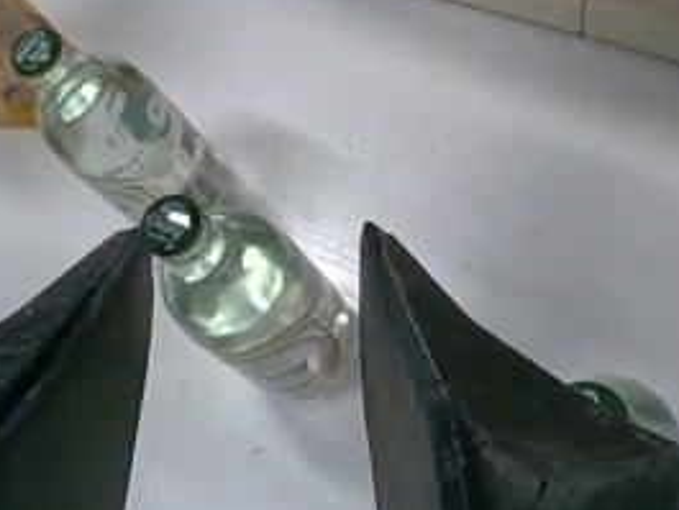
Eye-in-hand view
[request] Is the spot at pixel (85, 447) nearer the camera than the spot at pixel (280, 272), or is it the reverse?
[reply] spot at pixel (85, 447)
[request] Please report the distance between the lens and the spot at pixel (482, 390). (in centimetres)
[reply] 8.9
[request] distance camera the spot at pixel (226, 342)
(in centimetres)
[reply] 45.2
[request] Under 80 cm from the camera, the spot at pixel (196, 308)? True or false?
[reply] True.
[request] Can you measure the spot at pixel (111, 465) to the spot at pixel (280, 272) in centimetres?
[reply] 32.5
